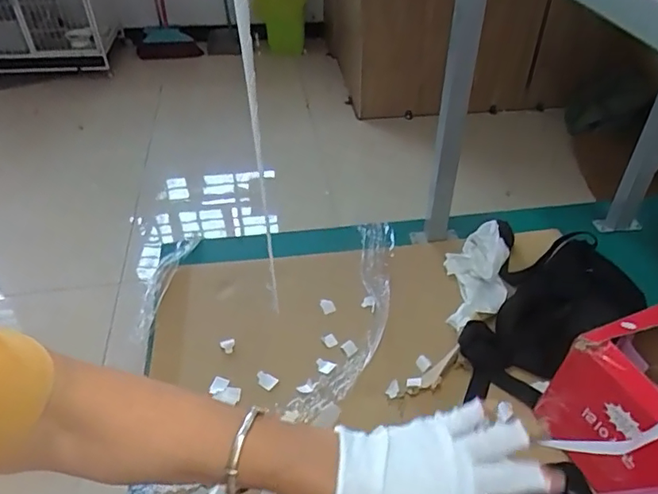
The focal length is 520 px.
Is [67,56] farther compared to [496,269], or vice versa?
[67,56]

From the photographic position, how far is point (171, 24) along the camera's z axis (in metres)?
2.628

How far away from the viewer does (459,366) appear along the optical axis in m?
0.653

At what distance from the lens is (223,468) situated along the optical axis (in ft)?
1.173

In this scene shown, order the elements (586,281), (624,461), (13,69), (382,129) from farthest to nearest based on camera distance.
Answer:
(382,129), (13,69), (586,281), (624,461)

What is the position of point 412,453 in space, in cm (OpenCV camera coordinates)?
(6.1, 15.2, 38.0)

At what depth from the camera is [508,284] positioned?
74.5 cm

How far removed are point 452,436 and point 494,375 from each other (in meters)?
0.273

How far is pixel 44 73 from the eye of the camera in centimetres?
247.6

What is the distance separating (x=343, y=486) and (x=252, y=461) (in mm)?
64

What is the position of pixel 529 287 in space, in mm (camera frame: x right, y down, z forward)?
(287, 58, 731)

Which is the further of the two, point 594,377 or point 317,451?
point 594,377

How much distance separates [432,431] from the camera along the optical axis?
39.8 cm

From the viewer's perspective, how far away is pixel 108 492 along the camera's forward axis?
0.541 meters

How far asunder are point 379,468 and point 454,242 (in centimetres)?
54.0

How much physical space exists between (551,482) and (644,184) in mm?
616

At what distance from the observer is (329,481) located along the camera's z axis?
351 mm

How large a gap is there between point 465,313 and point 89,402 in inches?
20.18

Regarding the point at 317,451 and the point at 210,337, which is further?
the point at 210,337

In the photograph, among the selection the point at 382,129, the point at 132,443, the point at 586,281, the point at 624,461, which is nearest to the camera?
the point at 132,443

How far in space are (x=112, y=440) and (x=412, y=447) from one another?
20.8 centimetres

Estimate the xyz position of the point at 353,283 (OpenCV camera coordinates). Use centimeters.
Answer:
(3.7, 5.4, 77.3)

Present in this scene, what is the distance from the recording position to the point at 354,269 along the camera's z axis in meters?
0.797
